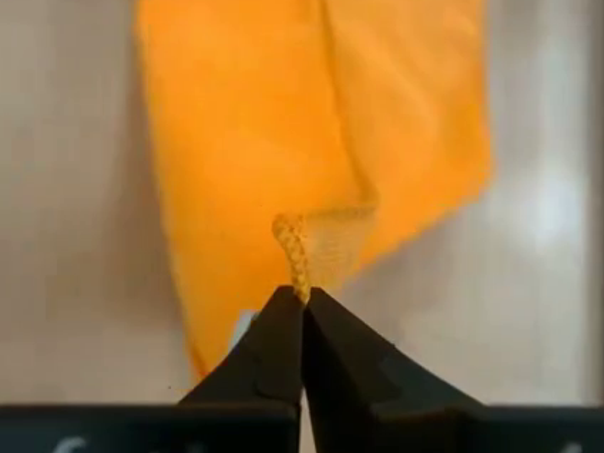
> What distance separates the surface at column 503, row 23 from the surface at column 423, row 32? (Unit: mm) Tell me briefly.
About 90 mm, straight-line.
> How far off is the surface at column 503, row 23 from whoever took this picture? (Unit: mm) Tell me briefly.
Depth: 332 mm.
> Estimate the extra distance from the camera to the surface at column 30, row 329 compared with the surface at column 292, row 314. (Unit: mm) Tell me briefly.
Roughly 81 mm farther from the camera.
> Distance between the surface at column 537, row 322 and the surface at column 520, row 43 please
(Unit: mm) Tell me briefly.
roughly 204 mm
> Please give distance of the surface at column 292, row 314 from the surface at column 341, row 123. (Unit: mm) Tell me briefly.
Just about 175 mm.
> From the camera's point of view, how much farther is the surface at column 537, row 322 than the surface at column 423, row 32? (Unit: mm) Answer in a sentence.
The surface at column 537, row 322 sits 78 mm further back.
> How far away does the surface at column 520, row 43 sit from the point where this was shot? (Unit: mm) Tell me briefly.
Somewhere near 344 mm.
